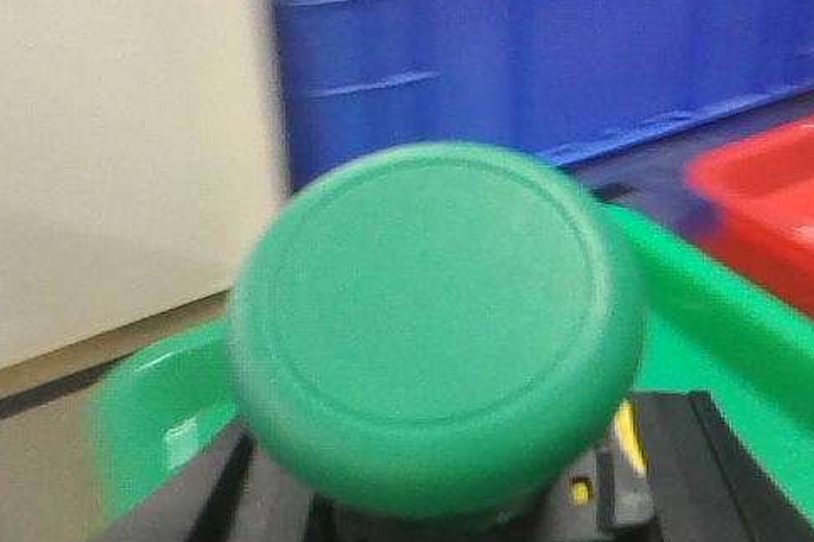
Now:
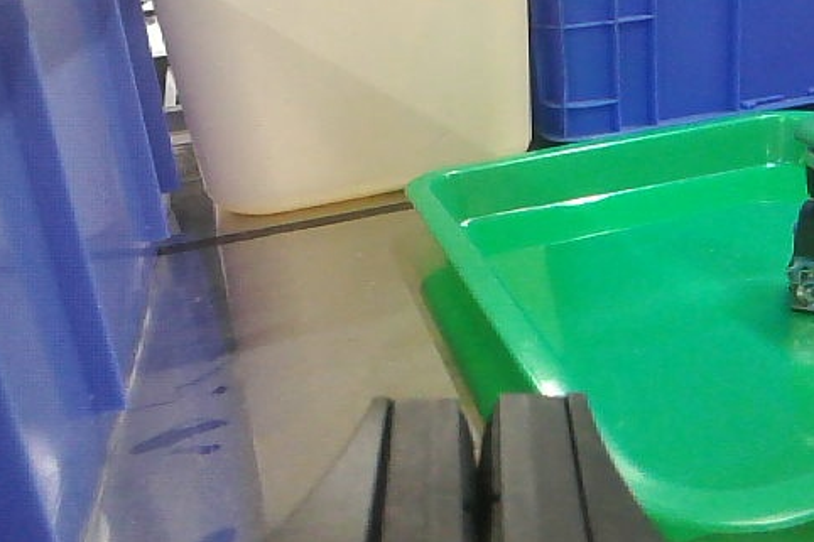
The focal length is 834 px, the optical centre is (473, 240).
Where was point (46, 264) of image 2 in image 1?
out of view
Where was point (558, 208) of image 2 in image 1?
hidden
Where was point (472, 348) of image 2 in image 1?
out of view
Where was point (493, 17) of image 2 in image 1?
[223, 107]
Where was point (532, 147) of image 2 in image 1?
hidden
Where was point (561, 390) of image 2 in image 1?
out of view
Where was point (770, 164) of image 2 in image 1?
hidden
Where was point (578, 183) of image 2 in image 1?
hidden
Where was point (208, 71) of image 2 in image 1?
out of view
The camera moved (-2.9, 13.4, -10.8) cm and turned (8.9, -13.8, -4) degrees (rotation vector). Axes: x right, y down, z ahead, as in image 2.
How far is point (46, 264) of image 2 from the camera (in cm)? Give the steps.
Match in image 1: out of view, so can't triangulate
Estimated depth ≈ 26.1 cm
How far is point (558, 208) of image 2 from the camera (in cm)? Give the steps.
Match in image 1: hidden, so can't triangulate
Estimated depth ≈ 47.6 cm
